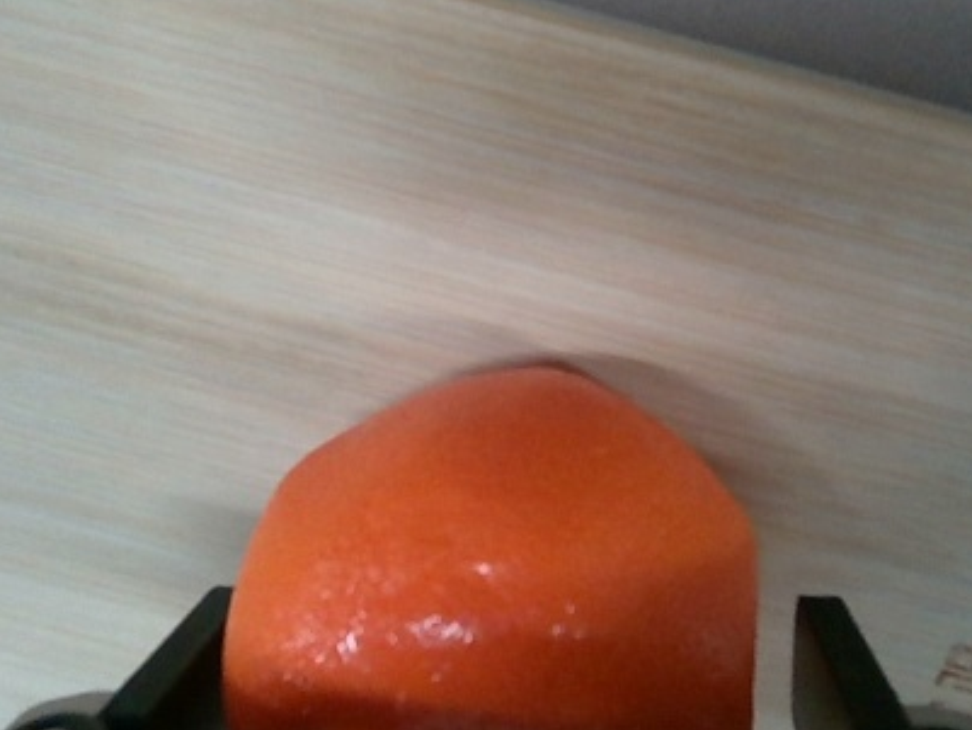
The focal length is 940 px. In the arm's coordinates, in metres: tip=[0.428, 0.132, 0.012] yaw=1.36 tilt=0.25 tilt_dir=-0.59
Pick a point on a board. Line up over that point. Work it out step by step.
Board: at (289, 187)
Going straight down, the gripper lands at: (533, 625)
Offset right in the image: about -0.034 m
Offset up in the image: about 0.082 m
Image right, in the arm's axes = (cos(yaw), sin(yaw)) = (cos(1.36), sin(1.36)) = (0.209, 0.978)
Image up, in the arm's axes = (-sin(yaw), cos(yaw)) = (-0.978, 0.209)
Move = offset right * image right + offset up * image up = -0.034 * (0.209, 0.978) + 0.082 * (-0.978, 0.209) = (-0.087, -0.016) m
Goal = tip + move = (0.428, 0.132) + (-0.087, -0.016) = (0.341, 0.116) m
Distance to move = sqrt((-0.087)^2 + (-0.016)^2) = 0.088 m
Lined up to begin with (within 0.02 m)? 0.088 >= 0.02, so no
